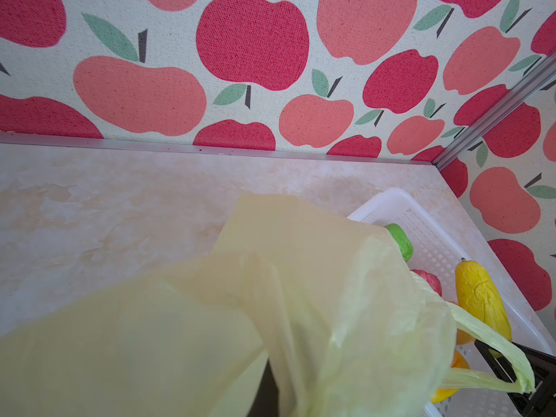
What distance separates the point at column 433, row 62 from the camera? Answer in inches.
around 18.9 inches
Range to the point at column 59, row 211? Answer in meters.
around 0.340 meters
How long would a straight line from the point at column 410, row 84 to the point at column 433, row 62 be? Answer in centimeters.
around 5.5 centimeters
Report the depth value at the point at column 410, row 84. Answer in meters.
around 0.512 meters
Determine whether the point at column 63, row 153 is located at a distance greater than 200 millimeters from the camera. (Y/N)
Y
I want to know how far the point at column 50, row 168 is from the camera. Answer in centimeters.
around 36.6 centimeters
